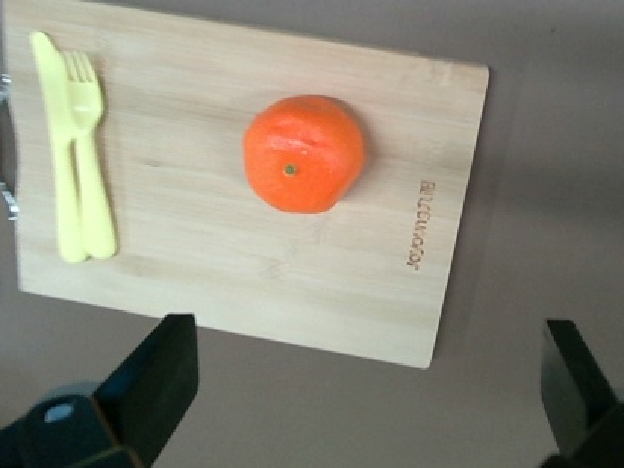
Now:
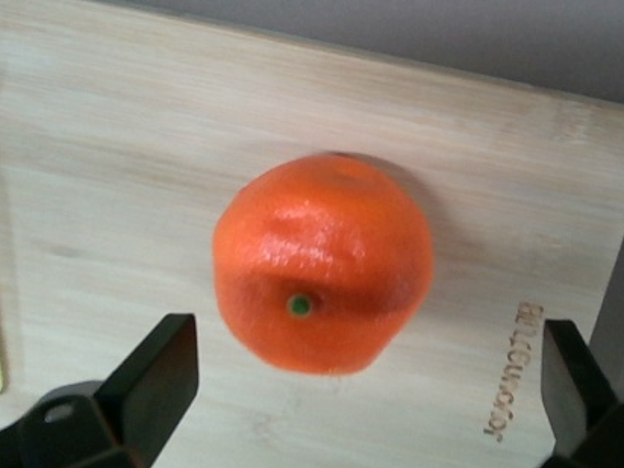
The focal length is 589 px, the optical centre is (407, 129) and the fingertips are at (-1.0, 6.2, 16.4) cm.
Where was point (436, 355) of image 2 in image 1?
[375, 216]
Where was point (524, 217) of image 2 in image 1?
[419, 129]
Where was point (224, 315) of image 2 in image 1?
[249, 181]
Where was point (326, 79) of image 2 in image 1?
[301, 54]
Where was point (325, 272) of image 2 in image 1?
[302, 152]
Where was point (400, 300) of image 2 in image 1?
[343, 168]
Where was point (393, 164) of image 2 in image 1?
[341, 100]
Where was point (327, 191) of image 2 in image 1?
[303, 112]
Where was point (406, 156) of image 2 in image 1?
[348, 96]
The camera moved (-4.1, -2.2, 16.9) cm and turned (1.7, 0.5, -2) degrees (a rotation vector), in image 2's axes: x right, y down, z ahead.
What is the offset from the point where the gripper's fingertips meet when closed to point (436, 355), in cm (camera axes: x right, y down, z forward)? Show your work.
Match in image 1: (375, 216)
Lens distortion: small
With the camera's turn undone = (375, 216) rotated by (-1.7, -0.5, 2) degrees = (366, 233)
Parallax in y = 233 - 355 = -122 px
Pixels from centre = 233 - 129 = 104 px
Depth = (focal length * move down - pixels from centre * move ahead) / parallax = (589 * (-2.2) - 104 * 16.9) / (-122) = (-1295.8 - 1757.6) / (-122) = -3053.4 / (-122) = 25.0 cm
Right of the camera = (x - centre x) * depth / focal length = (436 - 407) * 25.0 / 589 = 1.2 cm
Down from the camera = (y - centre y) * depth / focal length = (355 - 129) * 25.0 / 589 = 9.6 cm
Offset = (right, down, depth) - fingertips = (1.2, 9.6, 25.0) - (-1.0, 6.2, 16.4) = (2.2, 3.4, 8.6) cm
Between the fingers? no
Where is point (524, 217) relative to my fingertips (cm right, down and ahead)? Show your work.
Match in image 1: (419, 129)
Lens distortion: small
With the camera's turn undone = (419, 129) rotated by (-1.7, -0.5, 2) degrees = (414, 147)
Parallax in x = 414 - 524 = -110 px
Pixels from centre = 414 - 407 = 7 px
Depth = (focal length * move right - pixels from centre * move ahead) / parallax = (589 * (-4.1) - 7 * 16.9) / (-110) = (-2414.9 - 118.3) / (-110) = -2533.2 / (-110) = 23.0 cm
Right of the camera = (x - centre x) * depth / focal length = (524 - 407) * 23.0 / 589 = 4.6 cm
Down from the camera = (y - centre y) * depth / focal length = (217 - 129) * 23.0 / 589 = 3.4 cm
Offset = (right, down, depth) - fingertips = (4.6, 3.4, 23.0) - (-1.0, 6.2, 16.4) = (5.6, -2.8, 6.6) cm
Between the fingers? no
